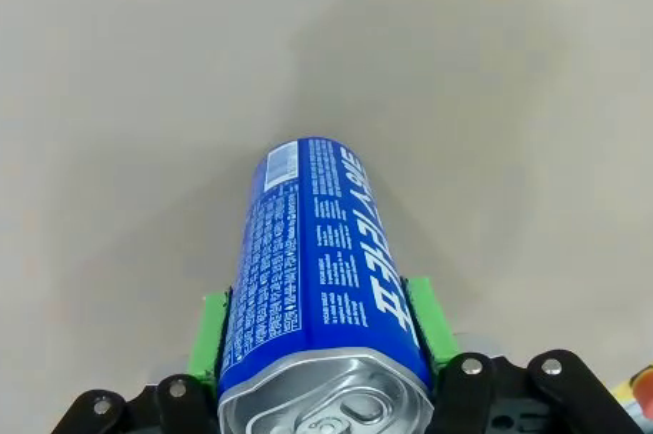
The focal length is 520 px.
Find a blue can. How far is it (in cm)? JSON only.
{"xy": [323, 384], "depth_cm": 11.4}
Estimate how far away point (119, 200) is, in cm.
24.4
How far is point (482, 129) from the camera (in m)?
0.230
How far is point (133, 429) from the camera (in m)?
0.108
